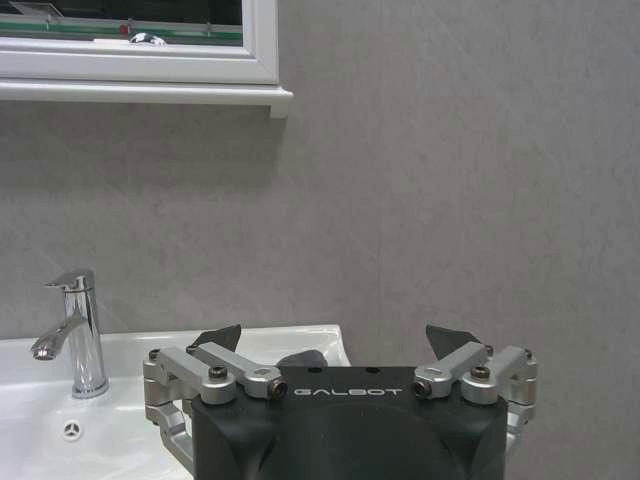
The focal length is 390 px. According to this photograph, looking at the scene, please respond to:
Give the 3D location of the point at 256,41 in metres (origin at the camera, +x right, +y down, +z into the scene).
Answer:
(-0.077, -0.277, 0.525)

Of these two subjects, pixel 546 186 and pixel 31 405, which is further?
pixel 546 186

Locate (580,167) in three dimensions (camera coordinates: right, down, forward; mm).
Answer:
(501, -145, 719)

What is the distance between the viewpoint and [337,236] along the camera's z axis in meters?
0.68

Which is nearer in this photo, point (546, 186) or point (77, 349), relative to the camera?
point (77, 349)

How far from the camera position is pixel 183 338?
2.127 feet

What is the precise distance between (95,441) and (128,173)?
40.0 cm

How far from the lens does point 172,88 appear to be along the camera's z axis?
51.7cm

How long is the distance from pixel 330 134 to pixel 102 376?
20.85 inches

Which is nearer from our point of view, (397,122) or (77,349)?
(77,349)

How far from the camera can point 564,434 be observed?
777 mm

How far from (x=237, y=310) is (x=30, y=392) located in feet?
1.09

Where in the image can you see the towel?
(300,359)

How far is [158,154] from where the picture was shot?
631 mm

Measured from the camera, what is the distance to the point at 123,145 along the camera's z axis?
62.2 centimetres

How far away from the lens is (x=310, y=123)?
2.147ft

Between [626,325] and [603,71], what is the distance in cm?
49.2

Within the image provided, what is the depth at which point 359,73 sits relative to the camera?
0.65m
